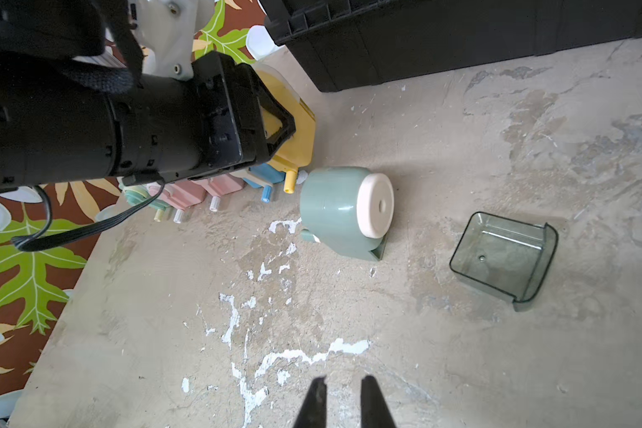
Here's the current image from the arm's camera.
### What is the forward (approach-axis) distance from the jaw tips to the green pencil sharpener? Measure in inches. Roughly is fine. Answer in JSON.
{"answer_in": 5}

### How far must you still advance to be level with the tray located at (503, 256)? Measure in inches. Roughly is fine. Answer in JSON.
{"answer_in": 5}

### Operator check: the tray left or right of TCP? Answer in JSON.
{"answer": "right"}

